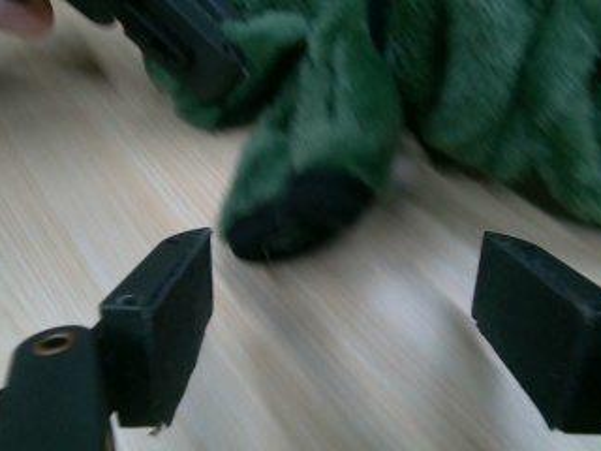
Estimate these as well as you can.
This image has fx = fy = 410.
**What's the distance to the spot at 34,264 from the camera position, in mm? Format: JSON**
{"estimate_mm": 139}

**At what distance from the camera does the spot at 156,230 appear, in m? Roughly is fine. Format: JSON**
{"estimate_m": 0.14}

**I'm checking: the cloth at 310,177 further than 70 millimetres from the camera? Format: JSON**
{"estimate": true}

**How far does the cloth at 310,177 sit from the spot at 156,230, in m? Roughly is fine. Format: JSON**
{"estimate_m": 0.06}

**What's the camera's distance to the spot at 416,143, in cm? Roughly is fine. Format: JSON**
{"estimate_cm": 14}

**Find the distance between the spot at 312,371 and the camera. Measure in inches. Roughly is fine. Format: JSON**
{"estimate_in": 4}

